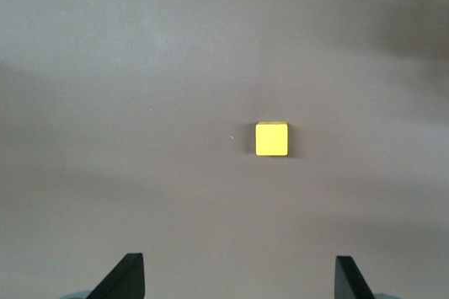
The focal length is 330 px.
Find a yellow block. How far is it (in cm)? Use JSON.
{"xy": [272, 133], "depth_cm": 51.2}
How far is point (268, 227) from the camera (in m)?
0.59
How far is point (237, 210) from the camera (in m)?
0.59
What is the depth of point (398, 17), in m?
0.52
